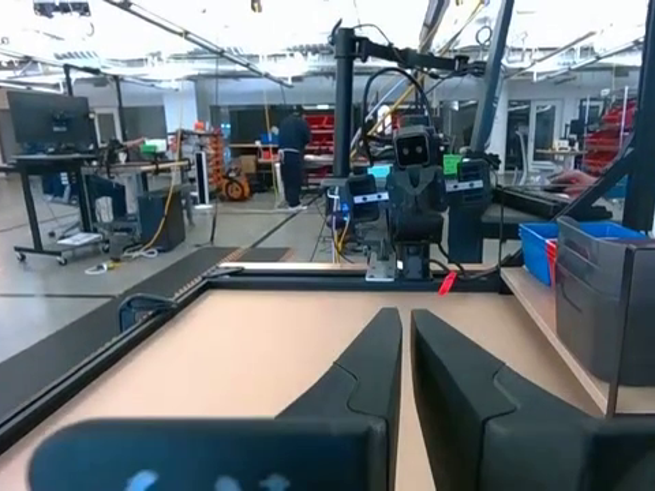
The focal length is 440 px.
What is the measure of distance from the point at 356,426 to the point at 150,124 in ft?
16.67

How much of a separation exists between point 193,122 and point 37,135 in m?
1.46

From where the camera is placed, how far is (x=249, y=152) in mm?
4778

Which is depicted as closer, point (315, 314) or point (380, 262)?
point (315, 314)

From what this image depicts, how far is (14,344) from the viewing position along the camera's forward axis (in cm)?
213.9

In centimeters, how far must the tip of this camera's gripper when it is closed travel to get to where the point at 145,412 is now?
41.4

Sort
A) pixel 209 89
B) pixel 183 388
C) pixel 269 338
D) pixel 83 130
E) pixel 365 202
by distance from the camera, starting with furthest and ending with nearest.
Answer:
pixel 209 89 → pixel 83 130 → pixel 365 202 → pixel 269 338 → pixel 183 388

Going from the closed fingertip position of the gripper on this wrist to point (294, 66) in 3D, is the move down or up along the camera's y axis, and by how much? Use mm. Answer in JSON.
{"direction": "up", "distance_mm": 1782}

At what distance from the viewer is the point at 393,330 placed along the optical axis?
3.57 inches

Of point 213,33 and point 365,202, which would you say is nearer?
point 365,202

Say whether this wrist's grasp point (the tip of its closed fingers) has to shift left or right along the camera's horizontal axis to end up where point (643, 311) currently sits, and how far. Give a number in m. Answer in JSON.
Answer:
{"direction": "right", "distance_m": 0.232}

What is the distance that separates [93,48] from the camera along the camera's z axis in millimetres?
4465

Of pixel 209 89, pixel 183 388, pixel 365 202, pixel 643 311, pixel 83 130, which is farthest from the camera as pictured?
pixel 209 89

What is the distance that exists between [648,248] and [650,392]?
12.8 cm

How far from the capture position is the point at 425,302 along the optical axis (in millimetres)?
682

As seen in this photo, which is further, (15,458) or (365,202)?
(365,202)

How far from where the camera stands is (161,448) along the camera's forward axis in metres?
0.04

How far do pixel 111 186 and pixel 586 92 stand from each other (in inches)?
174.06

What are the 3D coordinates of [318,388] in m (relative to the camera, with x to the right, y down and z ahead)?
(-0.001, 0.021, 0.066)

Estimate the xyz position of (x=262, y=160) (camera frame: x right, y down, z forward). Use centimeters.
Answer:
(-67.5, -90.3, 476.7)

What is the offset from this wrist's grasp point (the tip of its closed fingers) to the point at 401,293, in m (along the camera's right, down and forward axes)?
(0.102, 0.058, 0.602)

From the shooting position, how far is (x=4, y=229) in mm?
3961

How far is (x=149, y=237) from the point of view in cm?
368.4

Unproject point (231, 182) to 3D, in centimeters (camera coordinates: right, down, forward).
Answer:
(-100.0, -66.7, 476.3)

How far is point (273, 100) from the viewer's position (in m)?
4.57

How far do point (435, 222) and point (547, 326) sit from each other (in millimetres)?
273

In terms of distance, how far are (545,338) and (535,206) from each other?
0.53 m
